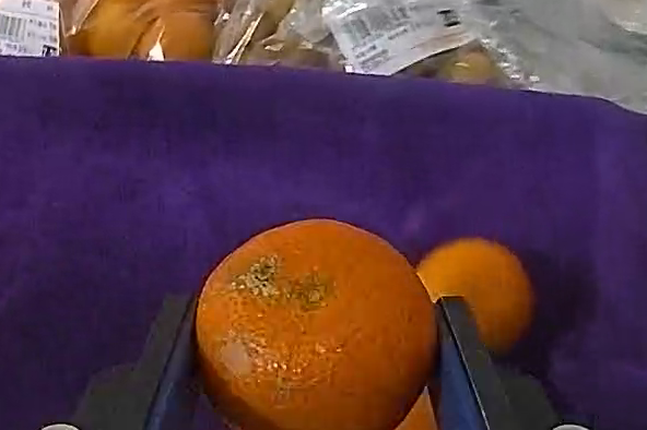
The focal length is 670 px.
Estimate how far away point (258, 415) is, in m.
0.096
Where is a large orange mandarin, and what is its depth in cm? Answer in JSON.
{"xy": [316, 323], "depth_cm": 9.7}
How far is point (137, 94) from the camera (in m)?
0.247
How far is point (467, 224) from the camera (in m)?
0.206
